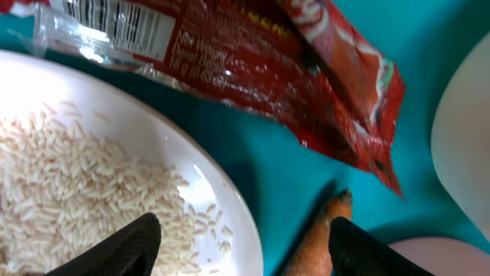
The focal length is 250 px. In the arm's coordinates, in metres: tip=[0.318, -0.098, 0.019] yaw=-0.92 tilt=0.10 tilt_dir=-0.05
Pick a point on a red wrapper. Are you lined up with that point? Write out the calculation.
Red wrapper: at (247, 71)
Going straight down, the gripper lands at: (240, 193)
Gap right in the picture ≈ 0.001 m
Gap up in the picture ≈ 0.057 m
Picture right, in the arm's axes = (cos(yaw), sin(yaw)) = (cos(-0.92), sin(-0.92)) = (0.606, -0.796)
Picture up, in the arm's axes = (-sin(yaw), cos(yaw)) = (0.796, 0.606)
Move = gap right × picture right + gap up × picture up = 0.001 × (0.606, -0.796) + 0.057 × (0.796, 0.606) = (0.046, 0.034) m
Goal = tip + move = (0.318, -0.098) + (0.046, 0.034) = (0.364, -0.064) m
Distance to move = √(0.046² + 0.034²) = 0.057 m
Lined up (within 0.02 m)? 0.057 ≥ 0.02, so no
